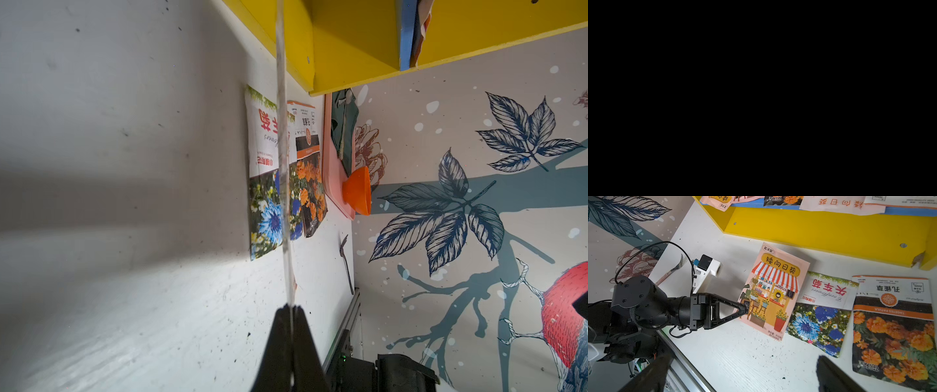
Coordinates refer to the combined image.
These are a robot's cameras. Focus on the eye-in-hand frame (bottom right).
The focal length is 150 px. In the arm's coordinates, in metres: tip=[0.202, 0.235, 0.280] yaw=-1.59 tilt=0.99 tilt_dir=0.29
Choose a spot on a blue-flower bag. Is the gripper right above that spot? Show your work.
Blue-flower bag: at (819, 325)
Spot straight below the gripper: (795, 359)
Offset right in the picture ≈ 0.059 m
Offset up in the picture ≈ 0.060 m
Picture right, in the arm's axes = (cos(yaw), sin(yaw)) = (cos(-1.59), sin(-1.59)) = (-0.019, -1.000)
Picture up, in the arm's axes = (-sin(yaw), cos(yaw)) = (1.000, -0.019)
Move = offset right · picture right + offset up · picture up = 0.059 · (-0.019, -1.000) + 0.060 · (1.000, -0.019) = (0.059, -0.060) m
Target = tip + move = (0.202, 0.235) + (0.059, -0.060) = (0.261, 0.175) m
Length of the move = √(0.059² + (-0.060)²) = 0.084 m
Lined up (within 0.02 m)? 0.084 ≥ 0.02, so no
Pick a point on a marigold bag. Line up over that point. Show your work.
Marigold bag: at (892, 337)
Spot straight below the gripper: (795, 359)
Offset right in the picture ≈ 0.168 m
Offset up in the picture ≈ 0.034 m
Picture right, in the arm's axes = (cos(yaw), sin(yaw)) = (cos(-1.59), sin(-1.59)) = (-0.019, -1.000)
Picture up, in the arm's axes = (-sin(yaw), cos(yaw)) = (1.000, -0.019)
Move = offset right · picture right + offset up · picture up = 0.168 · (-0.019, -1.000) + 0.034 · (1.000, -0.019) = (0.031, -0.169) m
Target = tip + move = (0.202, 0.235) + (0.031, -0.169) = (0.233, 0.066) m
Length of the move = √(0.031² + (-0.169)²) = 0.172 m
Lined up before moving (within 0.02 m)? 0.172 ≥ 0.02, so no
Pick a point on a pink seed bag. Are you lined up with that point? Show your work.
Pink seed bag: at (775, 293)
Spot straight below the gripper: (795, 359)
Offset right in the picture ≈ -0.016 m
Offset up in the picture ≈ 0.121 m
Picture right, in the arm's axes = (cos(yaw), sin(yaw)) = (cos(-1.59), sin(-1.59)) = (-0.019, -1.000)
Picture up, in the arm's axes = (-sin(yaw), cos(yaw)) = (1.000, -0.019)
Move = offset right · picture right + offset up · picture up = -0.016 · (-0.019, -1.000) + 0.121 · (1.000, -0.019) = (0.121, 0.014) m
Target = tip + move = (0.202, 0.235) + (0.121, 0.014) = (0.323, 0.249) m
Length of the move = √(0.121² + 0.014²) = 0.122 m
Lined up (within 0.02 m)? 0.122 ≥ 0.02, so no
